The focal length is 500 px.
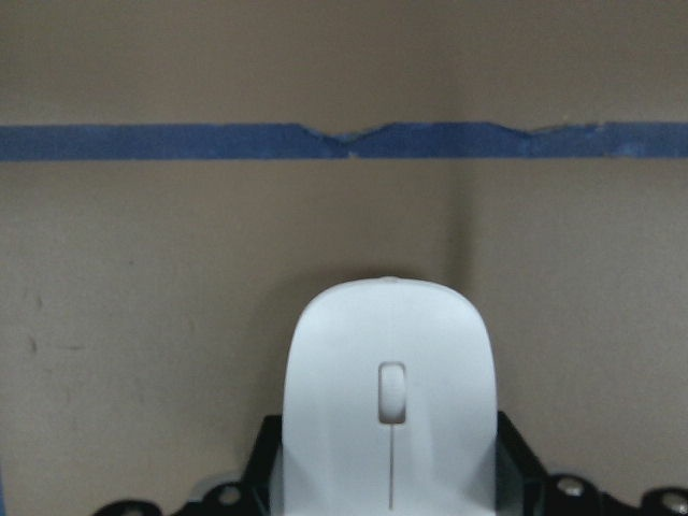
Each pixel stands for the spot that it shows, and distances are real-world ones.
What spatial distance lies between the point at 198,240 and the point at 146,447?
6.8cm

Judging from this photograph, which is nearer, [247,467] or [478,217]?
[247,467]

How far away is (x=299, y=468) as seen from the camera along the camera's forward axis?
132 millimetres

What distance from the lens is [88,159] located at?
0.143m

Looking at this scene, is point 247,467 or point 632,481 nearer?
point 247,467

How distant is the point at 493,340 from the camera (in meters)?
0.150

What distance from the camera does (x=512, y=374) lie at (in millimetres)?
152

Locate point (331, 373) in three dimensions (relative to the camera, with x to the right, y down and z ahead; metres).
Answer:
(-0.004, 0.030, 0.132)

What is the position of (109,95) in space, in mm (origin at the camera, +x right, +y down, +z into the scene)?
(-67, -46, 140)

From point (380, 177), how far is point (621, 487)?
0.406 feet

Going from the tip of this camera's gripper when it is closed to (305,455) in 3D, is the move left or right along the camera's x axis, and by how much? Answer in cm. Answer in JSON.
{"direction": "left", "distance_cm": 2.2}

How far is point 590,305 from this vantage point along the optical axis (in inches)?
5.84

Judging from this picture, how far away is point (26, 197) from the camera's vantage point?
144mm

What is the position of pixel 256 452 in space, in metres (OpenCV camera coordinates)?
(-0.023, 0.050, 0.130)

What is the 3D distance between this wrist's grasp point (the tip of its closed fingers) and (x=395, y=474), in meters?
0.029

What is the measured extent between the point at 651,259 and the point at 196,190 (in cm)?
13.4

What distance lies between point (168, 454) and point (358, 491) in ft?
0.210

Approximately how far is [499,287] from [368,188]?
48 millimetres

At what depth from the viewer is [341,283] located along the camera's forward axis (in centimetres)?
14.8

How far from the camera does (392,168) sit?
0.143 m

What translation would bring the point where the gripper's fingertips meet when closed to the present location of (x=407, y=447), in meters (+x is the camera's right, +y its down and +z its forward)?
(0.004, -0.008, -0.029)

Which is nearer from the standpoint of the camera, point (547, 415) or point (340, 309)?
point (340, 309)

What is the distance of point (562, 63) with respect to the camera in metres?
0.138

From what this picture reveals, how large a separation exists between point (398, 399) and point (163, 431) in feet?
0.250
